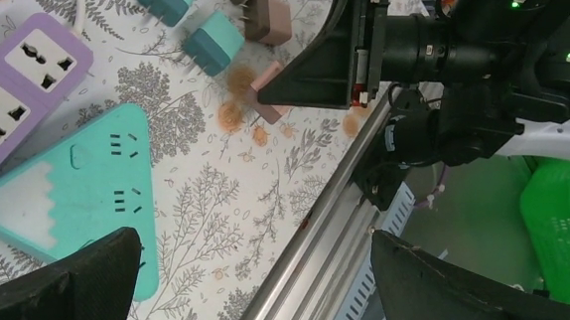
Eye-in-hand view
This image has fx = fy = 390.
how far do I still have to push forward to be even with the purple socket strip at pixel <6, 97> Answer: 12.4 centimetres ahead.
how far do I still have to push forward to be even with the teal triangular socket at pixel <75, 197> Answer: 8.0 centimetres ahead.
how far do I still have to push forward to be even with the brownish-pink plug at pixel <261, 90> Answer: 20.7 centimetres ahead.
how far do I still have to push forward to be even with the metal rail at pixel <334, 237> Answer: 16.7 centimetres ahead.
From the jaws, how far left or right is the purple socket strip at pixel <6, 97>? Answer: I'd say 16.3 centimetres left.
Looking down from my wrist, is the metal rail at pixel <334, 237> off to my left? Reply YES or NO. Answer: NO
